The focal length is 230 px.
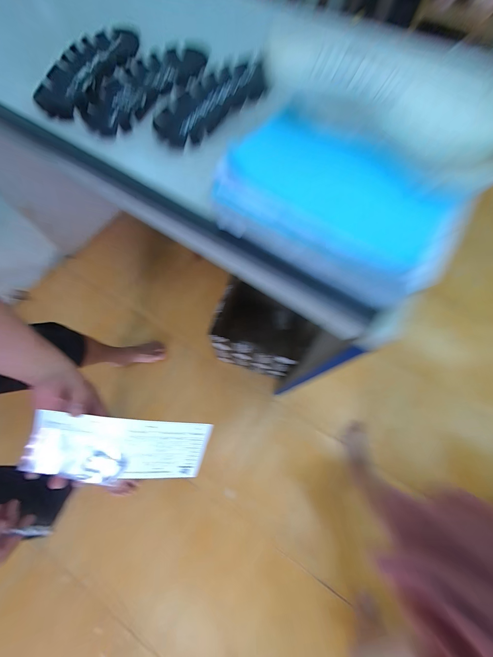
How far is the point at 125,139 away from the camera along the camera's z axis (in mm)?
300

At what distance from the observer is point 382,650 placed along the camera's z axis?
0.549 m

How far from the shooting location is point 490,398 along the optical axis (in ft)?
3.484

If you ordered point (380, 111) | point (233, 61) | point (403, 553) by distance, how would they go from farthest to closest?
point (233, 61) → point (403, 553) → point (380, 111)

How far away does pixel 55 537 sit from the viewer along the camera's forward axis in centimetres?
71.8

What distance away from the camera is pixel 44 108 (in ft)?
1.045

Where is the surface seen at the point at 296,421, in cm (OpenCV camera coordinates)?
(19.0, 35.4, 89.3)

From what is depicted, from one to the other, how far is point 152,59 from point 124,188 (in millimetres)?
260

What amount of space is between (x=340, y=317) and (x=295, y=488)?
78.1 centimetres

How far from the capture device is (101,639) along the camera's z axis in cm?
67.2

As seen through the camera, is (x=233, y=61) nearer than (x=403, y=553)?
No

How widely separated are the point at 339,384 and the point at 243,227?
0.837 m

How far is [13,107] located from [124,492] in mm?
966

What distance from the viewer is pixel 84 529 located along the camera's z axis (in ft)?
2.400

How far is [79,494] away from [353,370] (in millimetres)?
1035

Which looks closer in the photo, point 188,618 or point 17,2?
point 17,2

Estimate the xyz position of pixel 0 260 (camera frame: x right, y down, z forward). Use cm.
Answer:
(-91.0, -25.1, 86.4)

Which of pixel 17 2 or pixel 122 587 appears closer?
pixel 17 2

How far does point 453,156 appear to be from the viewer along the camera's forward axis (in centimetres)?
22.4

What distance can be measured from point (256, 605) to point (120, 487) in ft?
1.809

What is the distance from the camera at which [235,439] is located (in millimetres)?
900

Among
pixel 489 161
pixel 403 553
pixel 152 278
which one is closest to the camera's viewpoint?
pixel 489 161

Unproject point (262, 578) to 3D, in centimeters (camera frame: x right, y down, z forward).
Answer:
(4.9, 77.6, 72.4)
